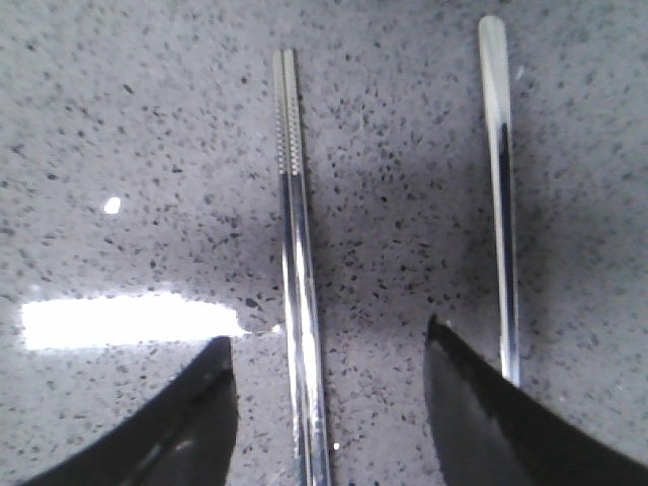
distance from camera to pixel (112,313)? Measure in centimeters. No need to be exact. 17 centimeters
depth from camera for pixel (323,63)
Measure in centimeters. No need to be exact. 16 centimeters
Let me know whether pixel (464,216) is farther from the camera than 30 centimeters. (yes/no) no
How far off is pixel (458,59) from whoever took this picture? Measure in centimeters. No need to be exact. 16 centimeters
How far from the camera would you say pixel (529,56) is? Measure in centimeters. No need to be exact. 17 centimeters
